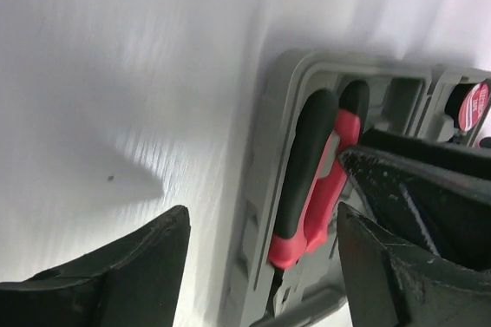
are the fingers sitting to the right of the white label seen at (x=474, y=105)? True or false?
false

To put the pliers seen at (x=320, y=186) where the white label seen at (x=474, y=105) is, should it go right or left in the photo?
right

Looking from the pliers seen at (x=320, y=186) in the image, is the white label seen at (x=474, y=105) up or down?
up

